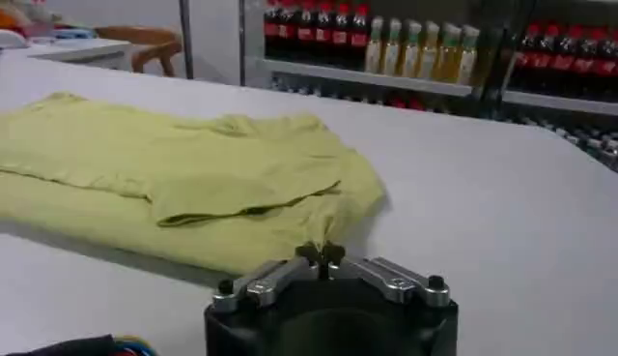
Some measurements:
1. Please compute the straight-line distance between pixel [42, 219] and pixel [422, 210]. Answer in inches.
around 13.4 in
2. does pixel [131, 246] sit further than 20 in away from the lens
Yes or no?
no
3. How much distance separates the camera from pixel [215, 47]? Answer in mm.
around 1960 mm
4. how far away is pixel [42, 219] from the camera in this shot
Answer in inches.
around 10.2 in
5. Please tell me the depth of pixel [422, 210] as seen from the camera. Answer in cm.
around 32.7 cm
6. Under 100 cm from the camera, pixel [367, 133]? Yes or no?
yes
